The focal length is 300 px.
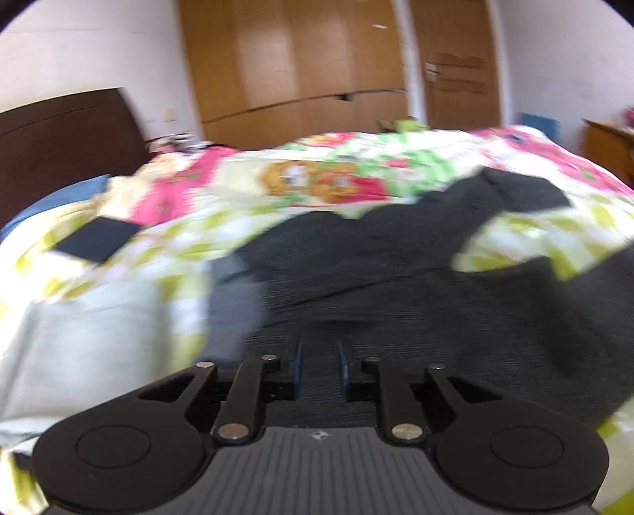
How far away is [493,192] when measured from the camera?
0.503m

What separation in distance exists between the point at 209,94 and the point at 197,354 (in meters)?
2.324

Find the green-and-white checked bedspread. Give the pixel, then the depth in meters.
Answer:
(182, 237), 0.515 meters

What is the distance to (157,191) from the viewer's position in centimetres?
75.1

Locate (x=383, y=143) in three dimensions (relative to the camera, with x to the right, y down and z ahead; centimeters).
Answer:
(21.8, -44.7, 94.6)

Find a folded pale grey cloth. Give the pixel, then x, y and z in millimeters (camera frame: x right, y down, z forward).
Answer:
[91,337], at (-216, 62, 211)

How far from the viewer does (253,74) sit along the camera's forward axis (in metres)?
1.818

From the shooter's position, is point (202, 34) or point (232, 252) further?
point (202, 34)

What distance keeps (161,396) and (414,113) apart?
2856 millimetres

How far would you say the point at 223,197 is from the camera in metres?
0.637

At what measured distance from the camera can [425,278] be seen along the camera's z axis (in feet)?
1.043

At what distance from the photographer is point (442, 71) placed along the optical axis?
2.078 m

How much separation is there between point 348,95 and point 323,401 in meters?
2.198

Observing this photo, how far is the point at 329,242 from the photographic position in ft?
1.259

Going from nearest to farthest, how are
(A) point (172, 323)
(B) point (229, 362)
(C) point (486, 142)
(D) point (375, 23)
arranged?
(B) point (229, 362) < (A) point (172, 323) < (C) point (486, 142) < (D) point (375, 23)

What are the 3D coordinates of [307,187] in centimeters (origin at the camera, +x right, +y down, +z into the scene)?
(-3.2, -19.9, 67.8)

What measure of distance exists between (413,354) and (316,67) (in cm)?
219.3

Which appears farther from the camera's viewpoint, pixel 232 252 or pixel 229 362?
pixel 232 252

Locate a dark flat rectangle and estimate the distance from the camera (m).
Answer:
(97, 237), 0.523 m

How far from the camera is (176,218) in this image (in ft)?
2.082
